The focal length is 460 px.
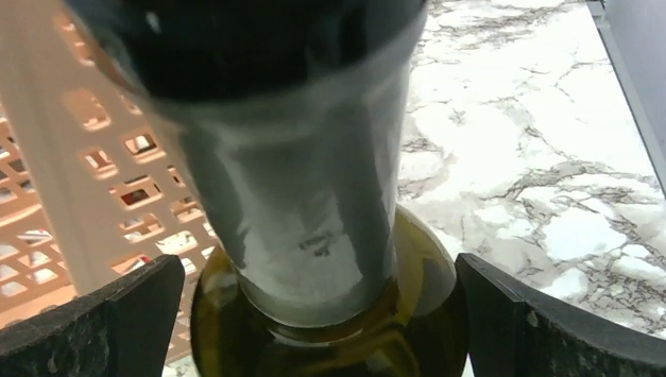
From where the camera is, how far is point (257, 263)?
0.080 m

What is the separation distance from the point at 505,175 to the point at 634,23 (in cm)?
23.9

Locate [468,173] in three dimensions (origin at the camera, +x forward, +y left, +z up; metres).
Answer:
(0.356, -0.105, 0.011)

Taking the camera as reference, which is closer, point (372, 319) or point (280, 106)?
point (280, 106)

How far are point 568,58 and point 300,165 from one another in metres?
0.431

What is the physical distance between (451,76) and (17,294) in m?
0.374

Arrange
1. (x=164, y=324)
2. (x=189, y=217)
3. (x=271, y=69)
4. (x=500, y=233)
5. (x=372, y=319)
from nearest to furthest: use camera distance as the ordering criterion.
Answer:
(x=271, y=69) < (x=372, y=319) < (x=164, y=324) < (x=189, y=217) < (x=500, y=233)

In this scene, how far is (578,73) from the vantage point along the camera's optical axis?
40.4 centimetres

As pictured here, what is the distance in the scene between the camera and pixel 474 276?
5.02 inches

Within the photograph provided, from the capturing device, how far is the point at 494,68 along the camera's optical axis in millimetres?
412

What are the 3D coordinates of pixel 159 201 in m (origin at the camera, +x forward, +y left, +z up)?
(0.169, 0.063, -0.005)

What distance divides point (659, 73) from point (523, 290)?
0.405 metres

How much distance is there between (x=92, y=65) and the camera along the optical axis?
0.117 meters

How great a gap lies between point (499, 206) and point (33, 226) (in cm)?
30.5

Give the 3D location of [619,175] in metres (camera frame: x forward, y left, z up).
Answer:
(0.349, -0.219, 0.010)

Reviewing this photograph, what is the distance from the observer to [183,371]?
289 millimetres

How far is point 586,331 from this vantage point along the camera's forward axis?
0.270 feet

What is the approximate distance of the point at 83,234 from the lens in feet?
0.533

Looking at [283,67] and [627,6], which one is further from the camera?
[627,6]

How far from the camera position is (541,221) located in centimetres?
33.2

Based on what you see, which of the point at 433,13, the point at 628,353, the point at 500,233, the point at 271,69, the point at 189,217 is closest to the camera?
the point at 271,69

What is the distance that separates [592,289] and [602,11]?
1.030ft

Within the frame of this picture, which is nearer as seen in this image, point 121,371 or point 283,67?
point 283,67
